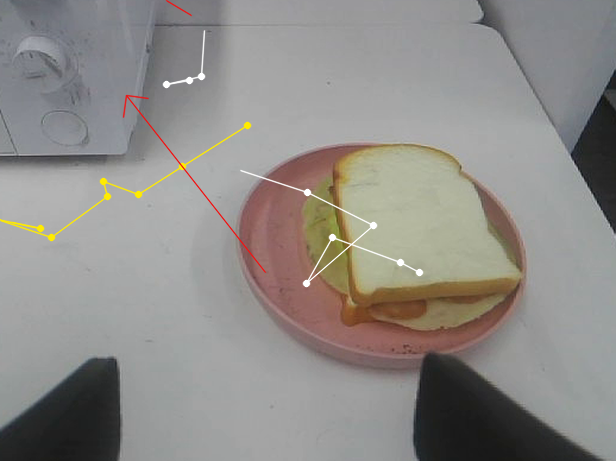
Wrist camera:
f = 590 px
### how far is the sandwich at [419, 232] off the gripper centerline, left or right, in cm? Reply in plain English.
The lateral shift required before the jaws line up with the sandwich at [419, 232] is 11.0 cm right.

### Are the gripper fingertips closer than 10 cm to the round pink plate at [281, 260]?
No.

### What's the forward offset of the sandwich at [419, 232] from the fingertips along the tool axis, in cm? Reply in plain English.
The remaining forward travel before the fingers are even with the sandwich at [419, 232] is 28.4 cm.

